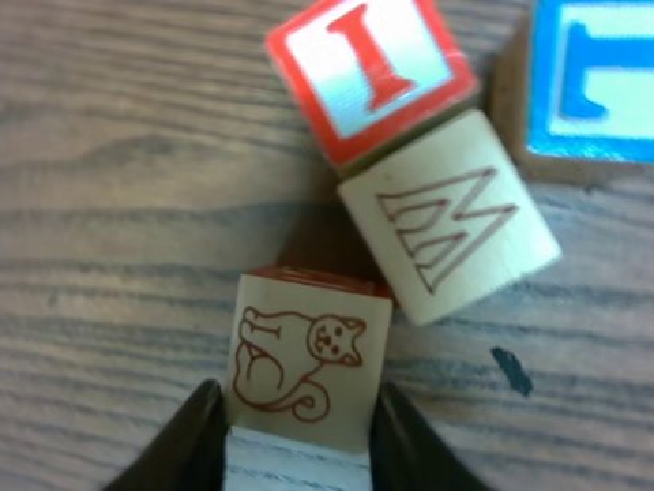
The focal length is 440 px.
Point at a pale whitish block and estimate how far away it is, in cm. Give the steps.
Pixel: (444, 213)
Edge pixels: (407, 147), (488, 292)
Apparent span = √((488 - 407)² + (292 - 147)²) = 166 px
True span ≈ 3.0 cm
Distance = focal length · true span / apparent span = 440 · 3.0 / 166 = 8.0 cm
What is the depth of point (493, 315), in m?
0.107
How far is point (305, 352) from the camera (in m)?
0.084
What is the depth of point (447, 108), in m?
0.080
